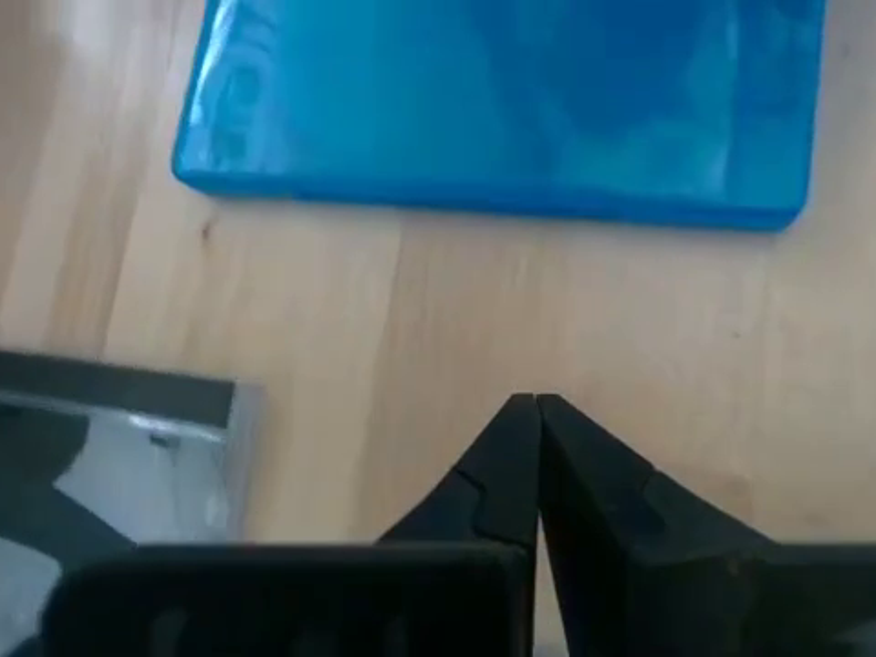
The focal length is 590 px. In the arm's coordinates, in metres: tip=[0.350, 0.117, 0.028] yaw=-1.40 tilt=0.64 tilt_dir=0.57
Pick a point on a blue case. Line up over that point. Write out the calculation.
Blue case: at (581, 108)
Where the gripper would land: (572, 432)
Offset right in the image: about 0.006 m
Offset up in the image: about 0.078 m
Image right, in the arm's axes = (cos(yaw), sin(yaw)) = (cos(-1.40), sin(-1.40)) = (0.170, -0.985)
Image up, in the arm's axes = (-sin(yaw), cos(yaw)) = (0.985, 0.170)
Move = offset right * image right + offset up * image up = 0.006 * (0.170, -0.985) + 0.078 * (0.985, 0.170) = (0.078, 0.007) m
New position = tip + move = (0.350, 0.117) + (0.078, 0.007) = (0.428, 0.124) m
Distance to move = sqrt(0.078^2 + 0.007^2) = 0.078 m
Lined up before the move (within 0.02 m)? 0.078 >= 0.02, so no
